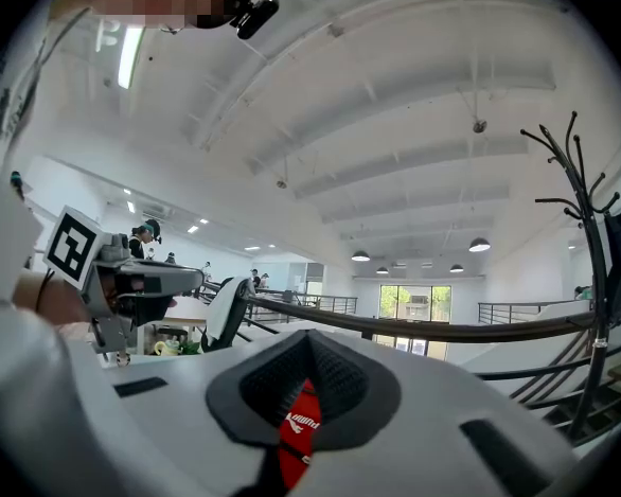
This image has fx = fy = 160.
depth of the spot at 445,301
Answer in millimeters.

5630 mm

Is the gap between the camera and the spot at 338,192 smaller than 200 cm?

No

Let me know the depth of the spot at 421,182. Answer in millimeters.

3210 mm

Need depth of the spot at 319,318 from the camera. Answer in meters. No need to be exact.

0.97 m

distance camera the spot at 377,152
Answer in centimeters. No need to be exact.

276 cm

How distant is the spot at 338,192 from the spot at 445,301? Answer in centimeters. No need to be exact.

661 cm

